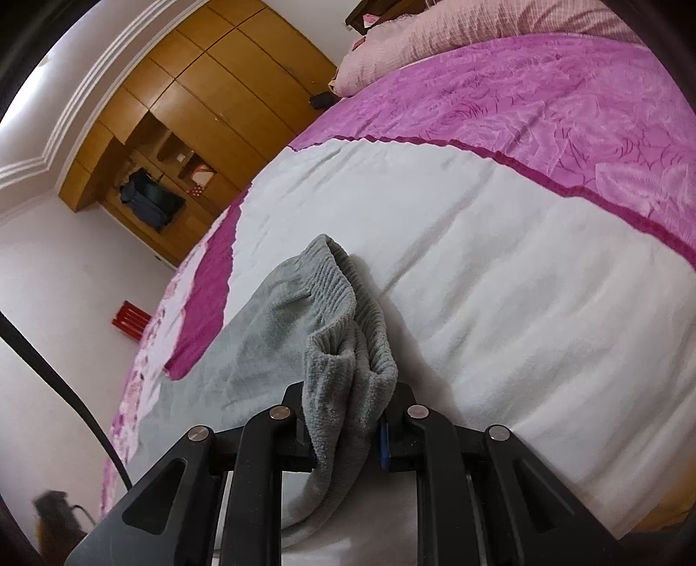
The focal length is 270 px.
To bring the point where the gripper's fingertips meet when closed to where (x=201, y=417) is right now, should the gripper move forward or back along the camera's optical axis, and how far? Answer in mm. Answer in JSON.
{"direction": "forward", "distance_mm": 47}

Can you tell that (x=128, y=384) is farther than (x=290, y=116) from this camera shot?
No

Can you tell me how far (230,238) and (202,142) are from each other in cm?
230.8

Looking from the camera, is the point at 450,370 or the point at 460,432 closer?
the point at 460,432

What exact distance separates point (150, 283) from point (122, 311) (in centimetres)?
78.2

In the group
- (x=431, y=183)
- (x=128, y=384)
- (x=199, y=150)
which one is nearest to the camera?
(x=431, y=183)

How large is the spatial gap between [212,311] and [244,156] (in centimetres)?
250.7

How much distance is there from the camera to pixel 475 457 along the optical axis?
59 millimetres

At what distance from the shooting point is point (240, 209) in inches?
31.84

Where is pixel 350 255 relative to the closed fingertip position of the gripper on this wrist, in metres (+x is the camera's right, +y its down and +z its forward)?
(0.000, -0.062, 0.054)

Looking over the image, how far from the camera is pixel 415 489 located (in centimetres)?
7.3

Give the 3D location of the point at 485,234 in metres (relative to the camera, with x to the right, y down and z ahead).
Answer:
(0.067, -0.028, 0.116)

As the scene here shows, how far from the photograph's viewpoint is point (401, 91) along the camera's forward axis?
0.405 metres

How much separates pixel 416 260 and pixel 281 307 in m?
0.080

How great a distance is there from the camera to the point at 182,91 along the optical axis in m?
1.670

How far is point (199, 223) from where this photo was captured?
2.926m

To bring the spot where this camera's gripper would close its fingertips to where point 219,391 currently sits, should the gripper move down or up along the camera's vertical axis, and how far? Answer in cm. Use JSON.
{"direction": "down", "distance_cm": 3.7}

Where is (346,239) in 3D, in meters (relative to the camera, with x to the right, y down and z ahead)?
(-0.001, -0.040, 0.201)

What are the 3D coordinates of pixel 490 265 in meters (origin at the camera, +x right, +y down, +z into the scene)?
(0.063, -0.012, 0.106)

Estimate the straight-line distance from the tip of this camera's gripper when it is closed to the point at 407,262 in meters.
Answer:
0.062

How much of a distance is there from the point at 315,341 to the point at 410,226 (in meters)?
0.103

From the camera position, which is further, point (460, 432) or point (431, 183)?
point (431, 183)

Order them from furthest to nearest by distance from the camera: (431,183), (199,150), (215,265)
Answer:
(199,150) > (215,265) > (431,183)

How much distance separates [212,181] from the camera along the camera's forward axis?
7.852 ft

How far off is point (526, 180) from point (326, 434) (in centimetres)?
15.2

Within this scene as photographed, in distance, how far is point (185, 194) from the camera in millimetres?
2678

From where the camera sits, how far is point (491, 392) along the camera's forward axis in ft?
0.256
